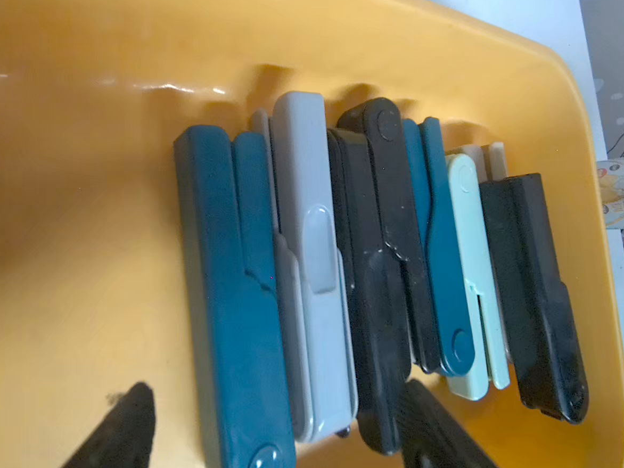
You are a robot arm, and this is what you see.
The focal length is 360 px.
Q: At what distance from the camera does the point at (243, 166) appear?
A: The point at (243, 166) sits about 14.3 cm away.
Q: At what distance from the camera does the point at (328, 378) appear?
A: The point at (328, 378) sits about 15.7 cm away.
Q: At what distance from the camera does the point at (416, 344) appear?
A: The point at (416, 344) sits about 20.5 cm away.
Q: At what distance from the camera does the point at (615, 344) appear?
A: The point at (615, 344) sits about 24.5 cm away.
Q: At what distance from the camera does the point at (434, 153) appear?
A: The point at (434, 153) sits about 21.6 cm away.
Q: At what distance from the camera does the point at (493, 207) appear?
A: The point at (493, 207) sits about 23.8 cm away.
